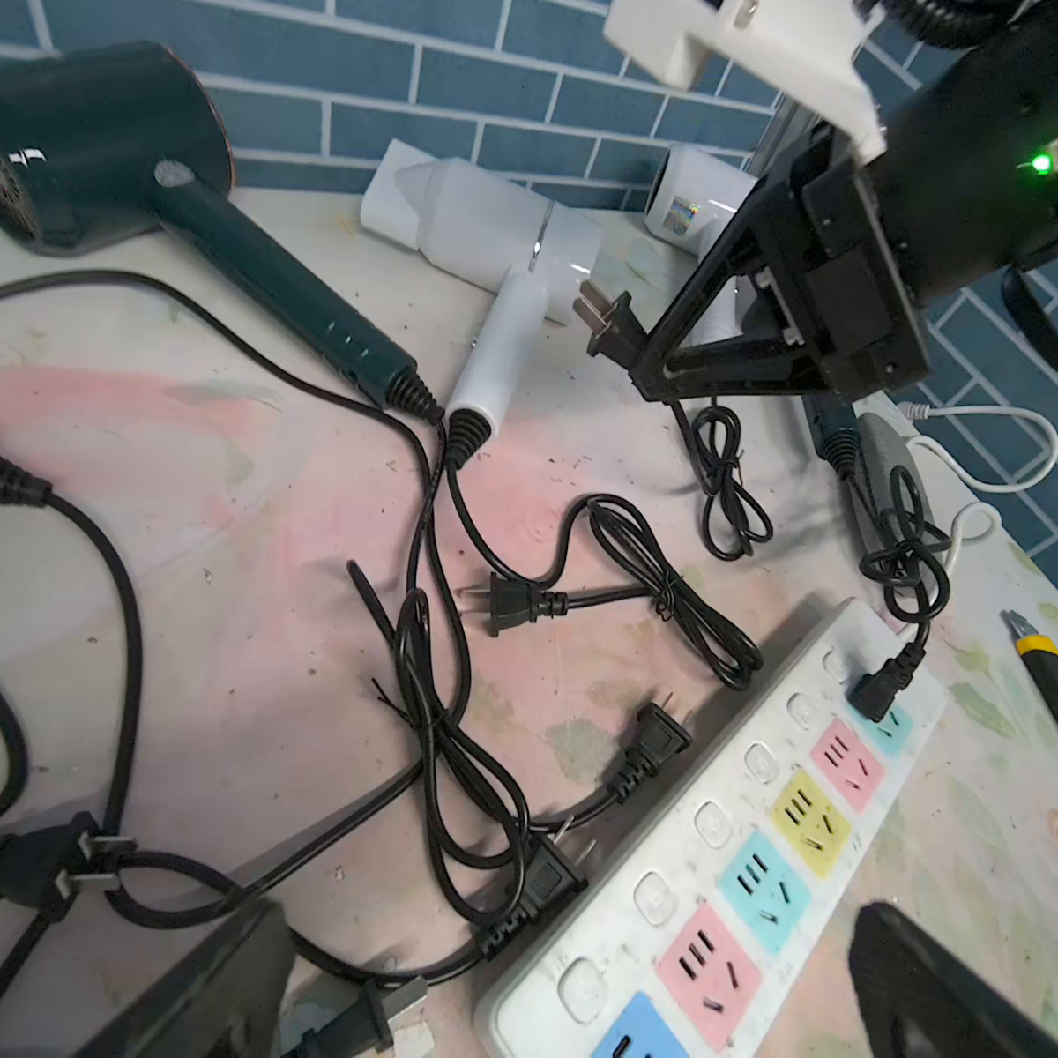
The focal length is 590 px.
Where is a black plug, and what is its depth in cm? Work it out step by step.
Pixel: (29, 868)
Endpoints: (20, 834), (43, 913)
Apparent size = sqrt((43 - 20)^2 + (913 - 834)^2) = 82 px
True size ≈ 2.4 cm
Distance = focal length * true size / apparent size = 590 * 2.4 / 82 = 17.3 cm
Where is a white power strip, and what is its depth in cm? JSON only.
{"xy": [670, 964], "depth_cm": 21.7}
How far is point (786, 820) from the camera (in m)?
0.27
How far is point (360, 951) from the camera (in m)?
0.21
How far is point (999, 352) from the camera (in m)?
0.55
